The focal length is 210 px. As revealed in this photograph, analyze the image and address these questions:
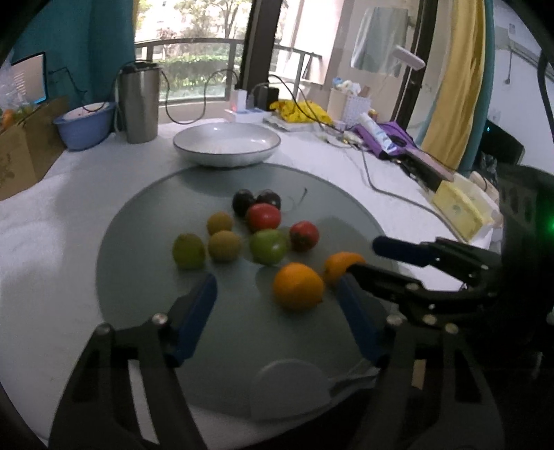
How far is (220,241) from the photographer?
166 millimetres

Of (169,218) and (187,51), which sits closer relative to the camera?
(169,218)

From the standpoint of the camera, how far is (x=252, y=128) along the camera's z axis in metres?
0.383

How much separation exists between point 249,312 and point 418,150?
1.861 feet

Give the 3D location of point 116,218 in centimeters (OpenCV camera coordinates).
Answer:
(-17.7, -0.5, 18.8)

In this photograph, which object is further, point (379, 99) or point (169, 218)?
point (379, 99)

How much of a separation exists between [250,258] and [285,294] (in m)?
0.057

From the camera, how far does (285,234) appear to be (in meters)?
0.214

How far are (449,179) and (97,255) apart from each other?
567 millimetres

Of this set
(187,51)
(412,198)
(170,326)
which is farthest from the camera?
(187,51)

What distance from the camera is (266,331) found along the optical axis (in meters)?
0.137

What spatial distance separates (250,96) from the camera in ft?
1.604

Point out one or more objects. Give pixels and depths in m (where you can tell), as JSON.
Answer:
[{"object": "empty white bowl", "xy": [227, 144], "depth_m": 0.358}, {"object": "round grey mat", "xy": [145, 222], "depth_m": 0.194}, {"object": "blue bowl", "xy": [85, 123]}, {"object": "steel tumbler", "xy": [139, 102], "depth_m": 0.288}, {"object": "yellow sponge", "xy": [457, 211]}]

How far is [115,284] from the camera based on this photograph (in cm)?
13.5

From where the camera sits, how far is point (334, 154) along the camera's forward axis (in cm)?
40.4

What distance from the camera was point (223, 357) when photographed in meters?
0.117

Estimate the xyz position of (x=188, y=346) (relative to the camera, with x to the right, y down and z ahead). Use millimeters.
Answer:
(-35, 50, 71)

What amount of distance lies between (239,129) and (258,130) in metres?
0.040
